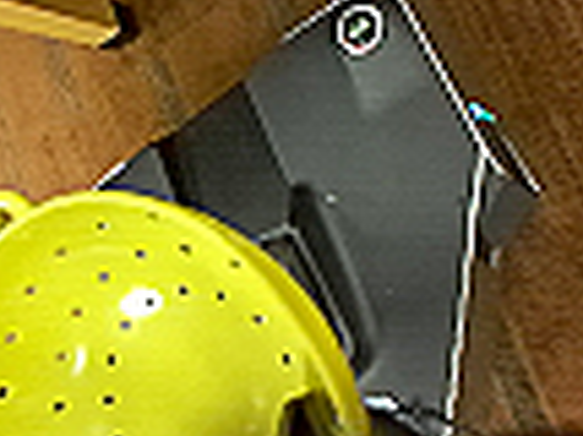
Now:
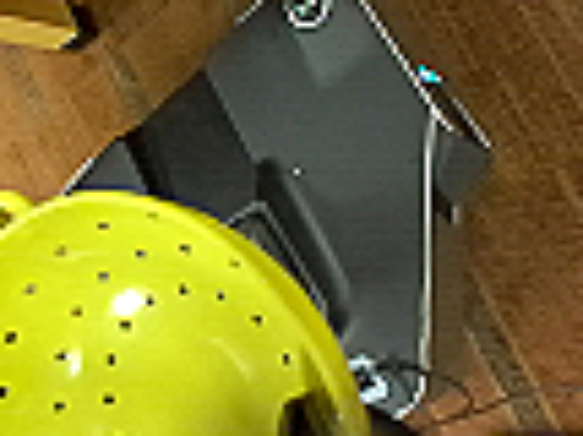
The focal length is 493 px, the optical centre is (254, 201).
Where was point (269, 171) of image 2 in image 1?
[303, 195]
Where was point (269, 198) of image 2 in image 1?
[302, 224]
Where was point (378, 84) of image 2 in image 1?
[427, 117]
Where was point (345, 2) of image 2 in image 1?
[400, 29]
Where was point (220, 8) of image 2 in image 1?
[264, 18]
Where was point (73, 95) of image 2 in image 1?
[109, 93]
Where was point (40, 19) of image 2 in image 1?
[82, 16]
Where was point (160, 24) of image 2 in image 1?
[202, 30]
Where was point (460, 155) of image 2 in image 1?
[507, 199]
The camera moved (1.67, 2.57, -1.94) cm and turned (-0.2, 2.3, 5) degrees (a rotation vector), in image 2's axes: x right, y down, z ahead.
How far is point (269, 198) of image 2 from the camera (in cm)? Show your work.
Match in image 1: (302, 224)
Lens distortion: small
With the camera's turn undone = (302, 224) rotated by (0.2, -2.3, -5) degrees = (284, 219)
Disparity in y = 219 - 198 = 21 px
Pixels from centre = 219 - 201 = 18 px
Depth = (focal length * move down - pixels from centre * move ahead) / disparity = (493 * 2.57 - 18 * (-1.94)) / 21 = (1267.01 - (-34.92)) / 21 = 1301.93 / 21 = 62.0 cm
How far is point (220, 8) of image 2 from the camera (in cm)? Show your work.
Match in image 1: (264, 18)
Lens distortion: small
With the camera's turn undone = (264, 18) rotated by (0.2, -2.3, -5) degrees = (228, 17)
Disparity in y = 17 - 8 = 9 px, too small to triangulate
Depth by eye ~ 96.2 cm
